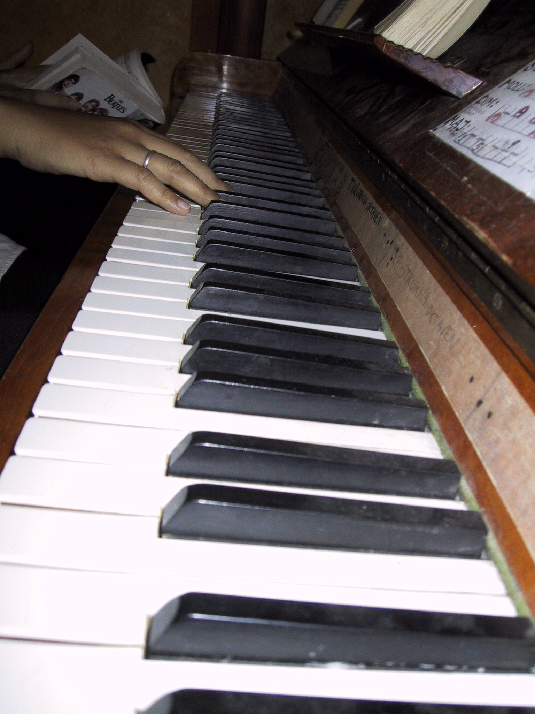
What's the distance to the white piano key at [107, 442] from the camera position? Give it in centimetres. 24.6cm
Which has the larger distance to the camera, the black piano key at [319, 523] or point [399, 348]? point [399, 348]
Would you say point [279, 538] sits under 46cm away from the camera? yep
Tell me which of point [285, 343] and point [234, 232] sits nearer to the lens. point [285, 343]
